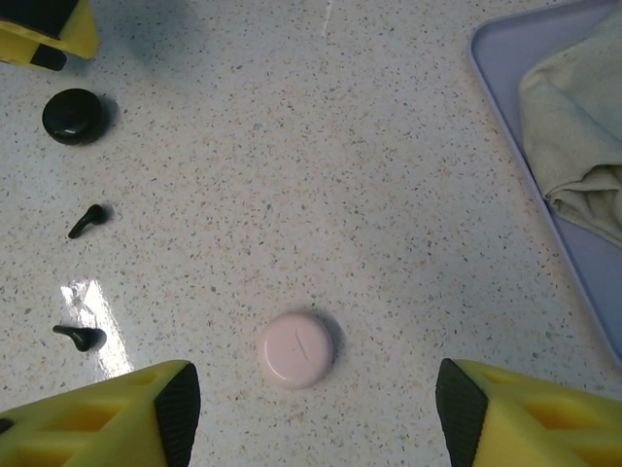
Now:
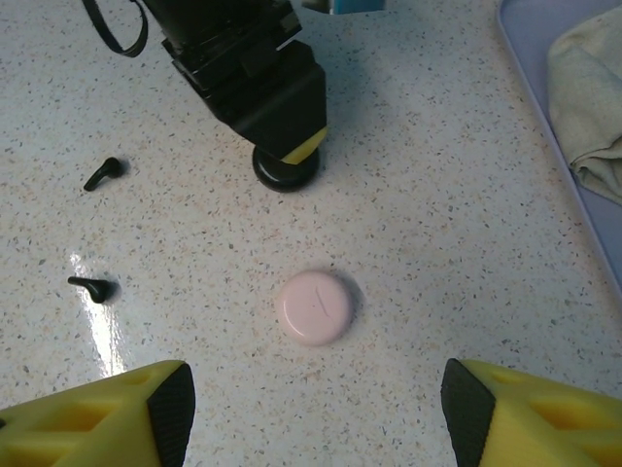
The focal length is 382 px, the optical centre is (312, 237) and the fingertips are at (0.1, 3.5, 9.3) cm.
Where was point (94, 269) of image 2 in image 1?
[79, 317]
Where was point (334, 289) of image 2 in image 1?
[314, 330]
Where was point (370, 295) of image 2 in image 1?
[351, 334]
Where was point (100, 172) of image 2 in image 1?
[84, 220]
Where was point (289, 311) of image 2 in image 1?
[270, 354]
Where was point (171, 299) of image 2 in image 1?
[155, 344]
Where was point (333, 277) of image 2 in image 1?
[314, 318]
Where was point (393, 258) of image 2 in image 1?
[373, 296]
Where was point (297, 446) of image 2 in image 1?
out of view
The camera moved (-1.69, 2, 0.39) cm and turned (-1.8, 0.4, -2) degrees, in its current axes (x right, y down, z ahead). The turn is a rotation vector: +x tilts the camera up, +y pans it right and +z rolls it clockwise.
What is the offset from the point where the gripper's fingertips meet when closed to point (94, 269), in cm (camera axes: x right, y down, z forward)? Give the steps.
Match in image 1: (79, 317)
Lens distortion: small
Corrected for the turn = (79, 317) rotated by (1.8, -0.4, 2) degrees = (74, 297)
Parallax in y = 297 - 269 = 28 px
Pixels from centre = 297 - 237 = 60 px
Depth = (focal length × move down - pixels from centre × move ahead) / parallax = (382 × 2 - 60 × 0.39) / 28 = (764 - 23.4) / 28 = 740.6 / 28 = 26.4 cm
Right of the camera ≈ -15.2 cm
Down from the camera ≈ 2.3 cm
From the fingertips = (right, down, depth) - fingertips = (-15.2, 2.3, 26.4) - (0.1, 3.5, 9.3) = (-15.3, -1.2, 17.1) cm
Would closing now pinch that exact spot? no
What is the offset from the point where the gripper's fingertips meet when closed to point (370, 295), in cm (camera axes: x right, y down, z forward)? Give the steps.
Match in image 1: (351, 334)
Lens distortion: small
Corrected for the turn = (351, 334) rotated by (1.8, -0.4, 2) degrees = (345, 323)
Parallax in y = 323 - 295 = 28 px
Pixels from centre = 323 - 237 = 86 px
Depth = (focal length × move down - pixels from centre × move ahead) / parallax = (382 × 2 - 86 × 0.39) / 28 = (764 - 33.54) / 28 = 730.46 / 28 = 26.1 cm
Right of the camera = (x - centre x) × depth / focal length = (370 - 312) × 26.1 / 382 = 4.0 cm
Down from the camera = (y - centre y) × depth / focal length = (295 - 237) × 26.1 / 382 = 4.0 cm
From the fingertips = (right, down, depth) - fingertips = (4.0, 4.0, 26.1) - (0.1, 3.5, 9.3) = (3.9, 0.5, 16.8) cm
Would closing now pinch that exact spot? no
